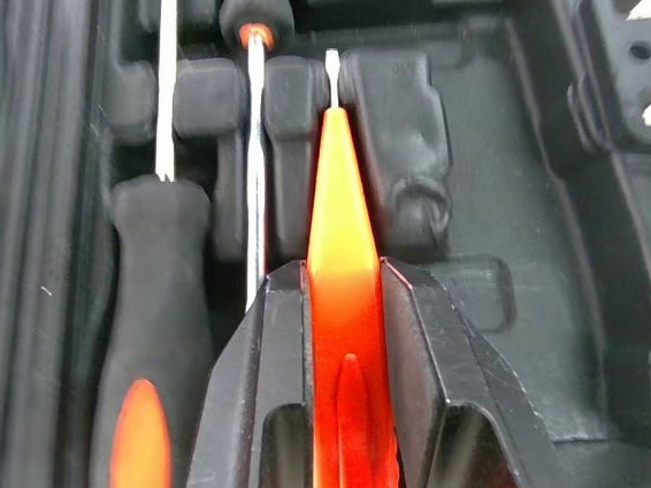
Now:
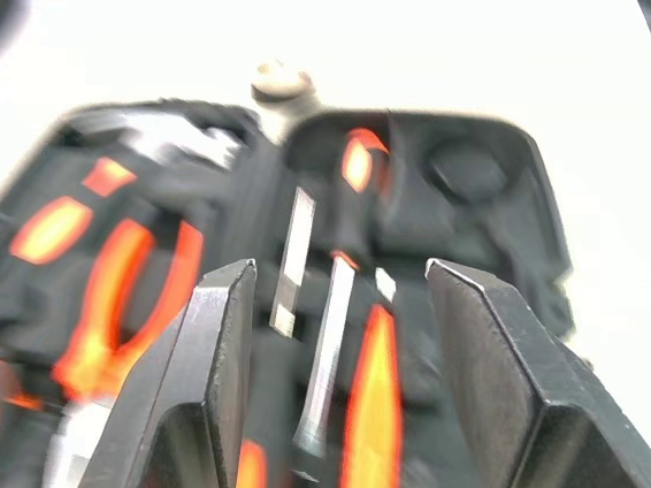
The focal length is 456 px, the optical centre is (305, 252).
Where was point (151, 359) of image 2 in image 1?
on the gripper
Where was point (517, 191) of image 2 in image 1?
out of view
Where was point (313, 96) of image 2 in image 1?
out of view
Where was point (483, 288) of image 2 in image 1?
on the gripper
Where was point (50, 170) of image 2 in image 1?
out of view
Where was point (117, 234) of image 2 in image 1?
out of view
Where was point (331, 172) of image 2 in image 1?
out of view
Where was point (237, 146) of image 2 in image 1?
out of view
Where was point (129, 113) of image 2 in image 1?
out of view
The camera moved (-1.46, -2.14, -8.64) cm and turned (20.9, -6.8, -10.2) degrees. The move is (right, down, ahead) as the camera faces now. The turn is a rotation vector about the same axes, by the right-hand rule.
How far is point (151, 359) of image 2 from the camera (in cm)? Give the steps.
Match in image 1: it moves with the camera, so can't triangulate
Depth by eye ~ 7.0 cm
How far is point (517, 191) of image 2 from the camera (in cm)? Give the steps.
Match in image 1: out of view, so can't triangulate
Depth by eye ~ 24.0 cm
